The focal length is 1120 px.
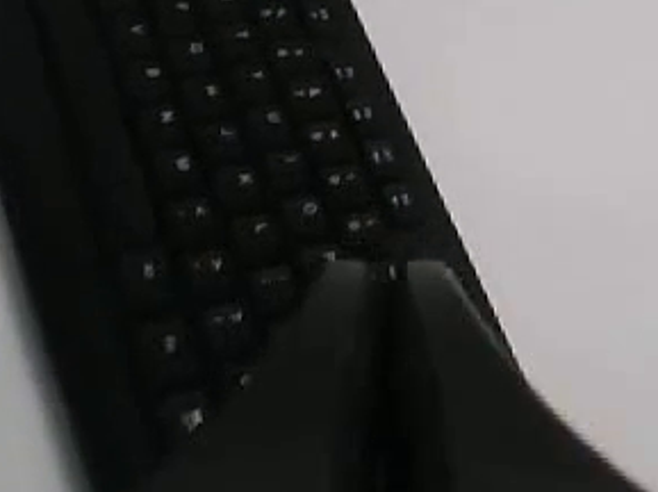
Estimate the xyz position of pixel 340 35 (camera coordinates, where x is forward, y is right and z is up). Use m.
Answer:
(0.426, 0.004, 0.081)

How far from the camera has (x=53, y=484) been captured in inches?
12.84

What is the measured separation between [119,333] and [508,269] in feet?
0.517

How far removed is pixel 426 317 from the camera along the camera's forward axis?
102 millimetres

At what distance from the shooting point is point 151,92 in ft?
1.241

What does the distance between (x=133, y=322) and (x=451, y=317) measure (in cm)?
24.4

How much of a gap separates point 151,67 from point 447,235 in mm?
118

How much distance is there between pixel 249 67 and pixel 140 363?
121 millimetres

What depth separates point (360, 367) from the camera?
0.094 m

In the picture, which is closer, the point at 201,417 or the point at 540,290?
the point at 201,417

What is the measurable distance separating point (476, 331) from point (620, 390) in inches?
13.15

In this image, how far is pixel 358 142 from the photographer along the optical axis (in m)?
0.401

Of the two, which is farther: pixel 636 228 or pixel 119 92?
pixel 636 228

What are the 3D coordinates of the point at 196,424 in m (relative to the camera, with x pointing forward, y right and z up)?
(0.328, -0.037, -0.049)

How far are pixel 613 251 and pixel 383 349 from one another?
1.213 ft

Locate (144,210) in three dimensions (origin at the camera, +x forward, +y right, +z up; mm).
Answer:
(355, -58, 11)

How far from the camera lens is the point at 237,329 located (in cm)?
34.7

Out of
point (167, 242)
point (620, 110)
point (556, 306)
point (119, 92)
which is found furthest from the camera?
point (620, 110)

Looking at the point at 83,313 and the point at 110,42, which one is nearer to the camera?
the point at 83,313

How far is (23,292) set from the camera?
34.8 centimetres

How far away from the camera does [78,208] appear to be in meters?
0.351

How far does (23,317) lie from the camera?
345mm

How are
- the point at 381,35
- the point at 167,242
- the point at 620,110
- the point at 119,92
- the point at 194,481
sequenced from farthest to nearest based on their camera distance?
the point at 620,110 > the point at 381,35 > the point at 119,92 > the point at 167,242 > the point at 194,481
